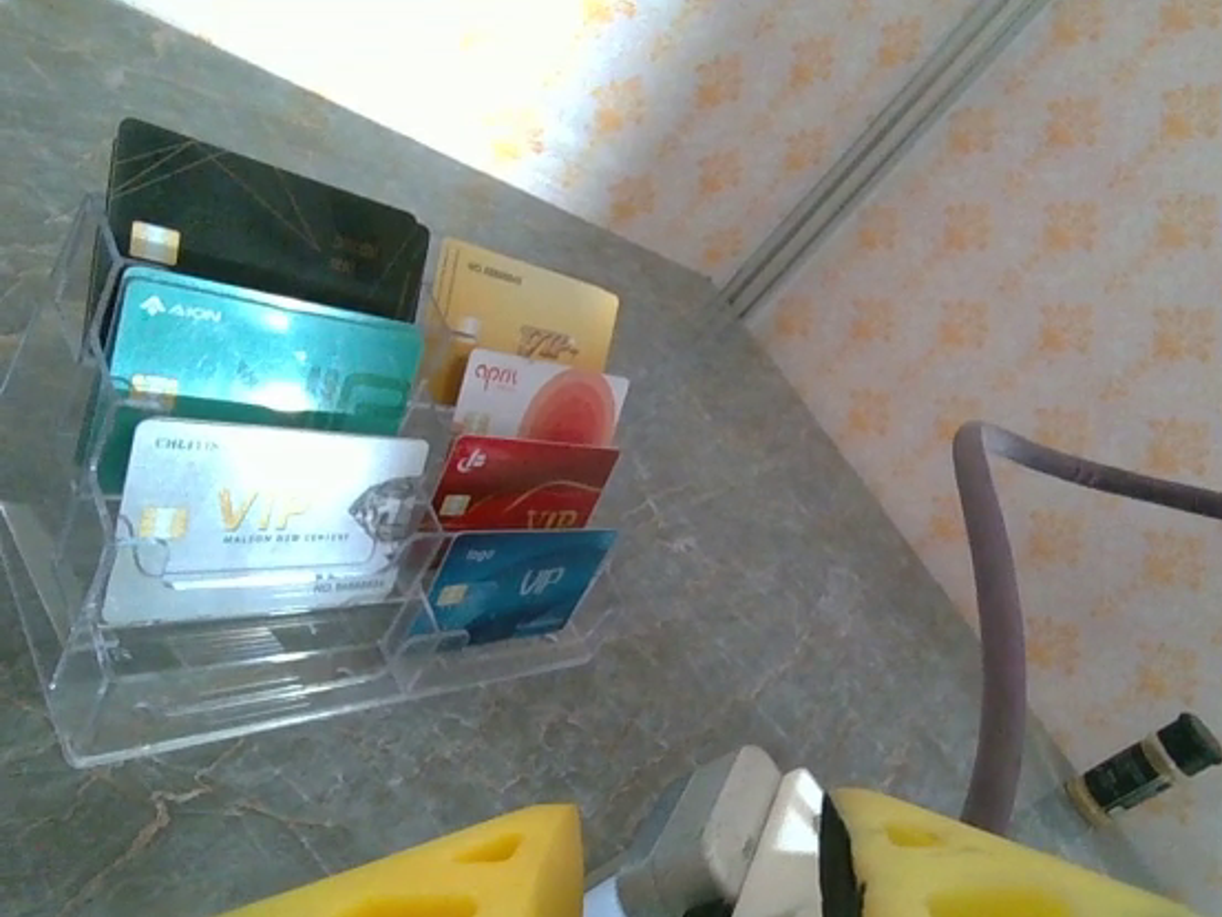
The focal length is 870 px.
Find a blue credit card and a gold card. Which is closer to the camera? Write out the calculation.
Blue credit card: at (208, 350), depth ≈ 21.9 cm
Gold card: at (513, 306), depth ≈ 31.5 cm
Compare the depths: 21.9 < 31.5
Answer: blue credit card
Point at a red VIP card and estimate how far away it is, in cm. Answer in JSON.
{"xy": [502, 482], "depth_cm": 31.2}
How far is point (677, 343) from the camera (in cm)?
72.4
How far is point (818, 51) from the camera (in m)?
0.761
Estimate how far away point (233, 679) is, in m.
0.255
